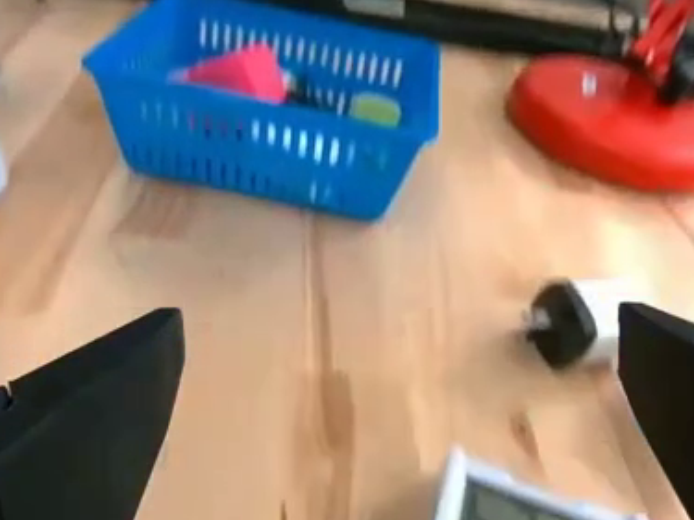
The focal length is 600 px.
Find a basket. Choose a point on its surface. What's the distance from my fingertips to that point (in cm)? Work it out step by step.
Where the fingertips would meet: at (416, 338), depth: about 10.9 cm
Basket: at (269, 139), depth: about 26.4 cm
Ahead = object depth - fingertip depth = 26.4 - 10.9 = 15.5 cm
Right of the fingertips: about -4.9 cm
Down from the fingertips: about -6.0 cm
Straight-line distance = sqrt(ahead^2 + right^2 + down^2) = sqrt(15.5^2 + (-4.9)^2 + (-6.0)^2) = 17.3 cm
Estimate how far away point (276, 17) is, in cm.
33.4
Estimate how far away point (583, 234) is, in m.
0.319
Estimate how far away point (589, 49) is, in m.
0.516
